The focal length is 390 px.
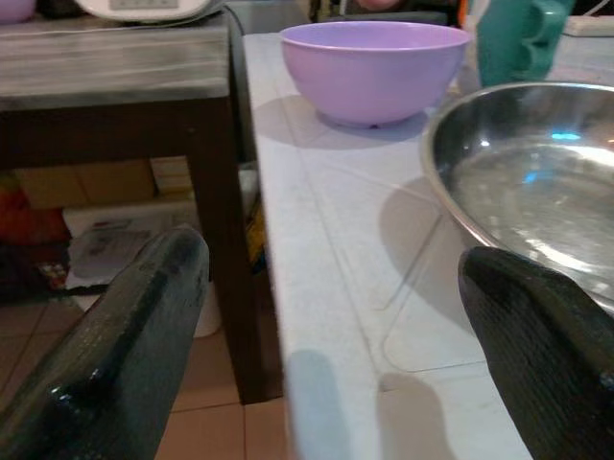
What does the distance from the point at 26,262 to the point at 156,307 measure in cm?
120.4

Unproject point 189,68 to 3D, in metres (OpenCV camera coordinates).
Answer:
(-0.144, -0.191, 0.465)

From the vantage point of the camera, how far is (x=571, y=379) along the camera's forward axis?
0.062 m

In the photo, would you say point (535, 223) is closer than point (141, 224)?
Yes

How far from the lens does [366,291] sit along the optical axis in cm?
15.9

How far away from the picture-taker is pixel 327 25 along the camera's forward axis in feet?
1.084

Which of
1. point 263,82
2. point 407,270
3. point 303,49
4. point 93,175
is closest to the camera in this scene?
point 407,270

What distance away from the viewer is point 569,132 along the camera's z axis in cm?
22.2

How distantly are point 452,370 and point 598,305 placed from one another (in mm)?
69

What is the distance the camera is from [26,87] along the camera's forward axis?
0.404 m

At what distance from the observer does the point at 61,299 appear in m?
1.111

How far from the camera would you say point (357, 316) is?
14.8 centimetres

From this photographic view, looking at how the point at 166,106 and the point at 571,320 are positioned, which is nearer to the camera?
the point at 571,320

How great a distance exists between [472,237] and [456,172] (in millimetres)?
84

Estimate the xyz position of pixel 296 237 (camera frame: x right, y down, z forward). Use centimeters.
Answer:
(-0.6, 0.5, 19.1)

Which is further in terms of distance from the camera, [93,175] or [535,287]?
[93,175]

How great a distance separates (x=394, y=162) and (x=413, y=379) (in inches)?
6.25

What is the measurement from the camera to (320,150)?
0.897 ft

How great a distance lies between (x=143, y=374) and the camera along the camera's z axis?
0.064m

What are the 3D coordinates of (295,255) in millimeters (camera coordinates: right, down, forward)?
(-7, 13, 179)

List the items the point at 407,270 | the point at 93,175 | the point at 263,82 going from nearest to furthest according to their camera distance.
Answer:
the point at 407,270 → the point at 263,82 → the point at 93,175

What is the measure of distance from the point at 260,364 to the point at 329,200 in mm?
637
